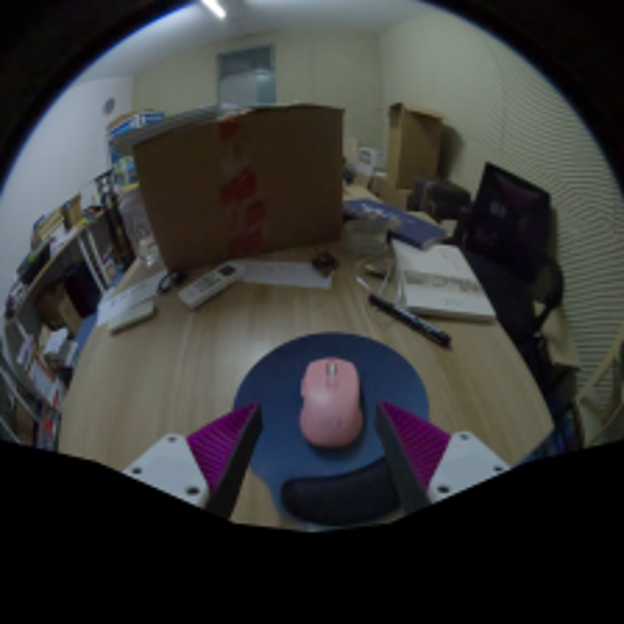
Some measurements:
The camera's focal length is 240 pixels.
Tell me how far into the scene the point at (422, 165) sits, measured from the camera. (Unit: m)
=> 1.673 m.
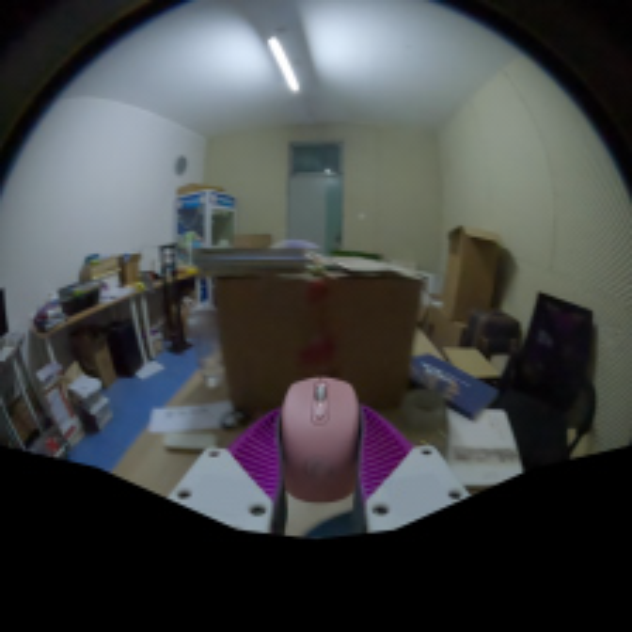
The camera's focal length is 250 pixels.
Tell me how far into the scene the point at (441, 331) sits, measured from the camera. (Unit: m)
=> 2.147 m.
